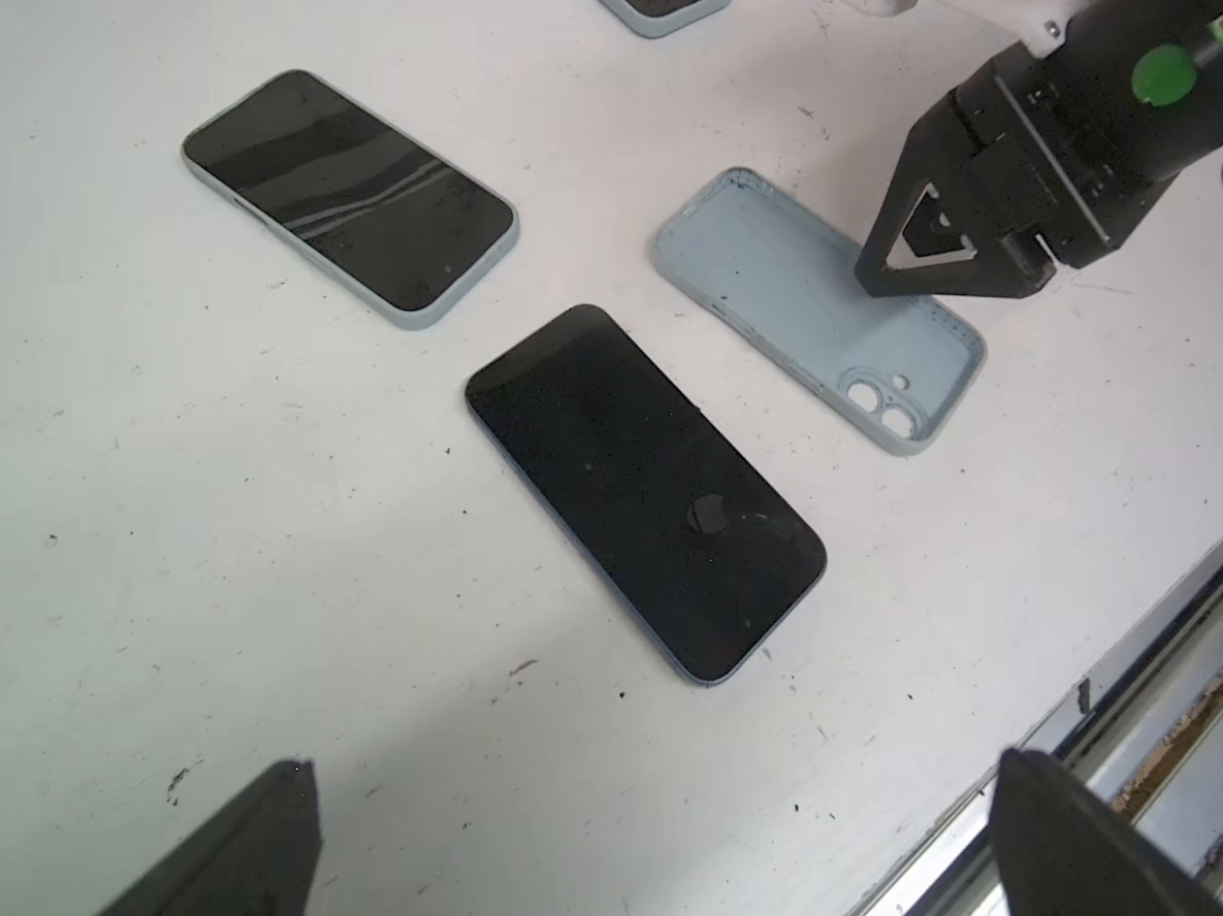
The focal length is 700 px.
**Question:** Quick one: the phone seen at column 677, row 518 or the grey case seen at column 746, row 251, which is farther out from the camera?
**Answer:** the grey case

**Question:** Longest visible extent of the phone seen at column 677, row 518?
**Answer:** 0.146 metres

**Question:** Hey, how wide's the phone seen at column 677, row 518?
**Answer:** 0.070 metres

